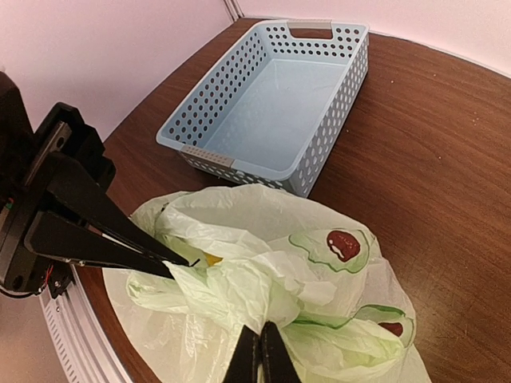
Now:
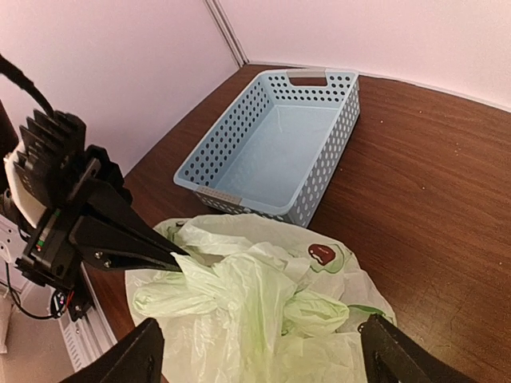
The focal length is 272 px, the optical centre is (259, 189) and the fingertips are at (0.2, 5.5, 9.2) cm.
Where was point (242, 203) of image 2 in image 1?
[234, 166]
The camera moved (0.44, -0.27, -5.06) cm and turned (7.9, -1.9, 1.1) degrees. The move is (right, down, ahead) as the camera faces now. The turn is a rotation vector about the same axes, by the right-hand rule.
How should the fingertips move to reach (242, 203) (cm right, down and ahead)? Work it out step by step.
Same point in image 1: (234, 166)
Lens distortion: small
With the camera's turn undone = (234, 166) rotated by (-7.9, 1.9, -1.1) degrees = (243, 204)
Shift in x = 243 - 242 = 1 px, too small to triangulate
Depth ≈ 32.1 cm
Right of the camera = (x - centre x) * depth / focal length = (242 - 259) * 32.1 / 272 = -2.0 cm
Down from the camera = (y - centre y) * depth / focal length = (203 - 189) * 32.1 / 272 = 1.7 cm
From the fingertips = (right, down, depth) - fingertips = (-2.0, 1.7, 32.1) - (0.2, 5.5, 9.2) = (-2.2, -3.8, 22.9) cm
Would the fingertips close on that exact spot? no
